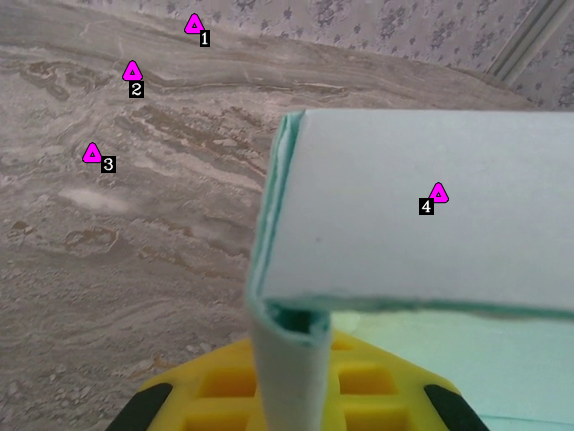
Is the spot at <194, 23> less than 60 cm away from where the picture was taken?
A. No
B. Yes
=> B
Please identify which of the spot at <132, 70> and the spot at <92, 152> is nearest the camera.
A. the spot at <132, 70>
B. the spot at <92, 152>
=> B
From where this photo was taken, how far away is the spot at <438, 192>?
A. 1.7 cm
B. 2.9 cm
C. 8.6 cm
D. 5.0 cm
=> D
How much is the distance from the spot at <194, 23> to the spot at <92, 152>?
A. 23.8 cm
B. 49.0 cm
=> A
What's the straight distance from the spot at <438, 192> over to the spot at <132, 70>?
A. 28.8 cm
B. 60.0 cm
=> A
